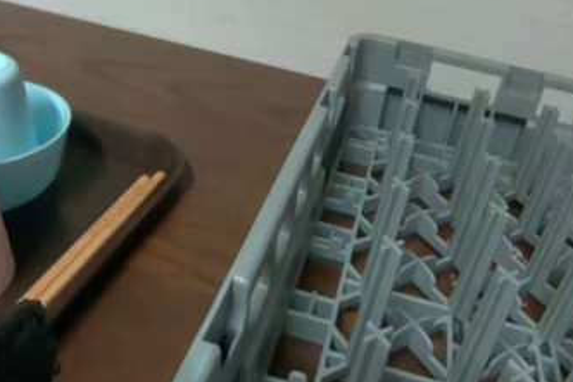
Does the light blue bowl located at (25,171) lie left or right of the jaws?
left

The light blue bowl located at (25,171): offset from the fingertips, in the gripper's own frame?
left: 179 millimetres, then down: 86 millimetres, then forward: 228 millimetres

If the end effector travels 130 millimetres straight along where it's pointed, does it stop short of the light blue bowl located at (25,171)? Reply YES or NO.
YES

